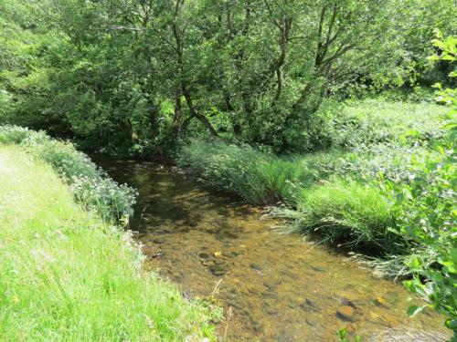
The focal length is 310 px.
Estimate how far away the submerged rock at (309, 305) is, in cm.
462.9
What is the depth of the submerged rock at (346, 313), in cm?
446.5
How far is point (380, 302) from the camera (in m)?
4.715
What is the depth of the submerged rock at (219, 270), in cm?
566.6
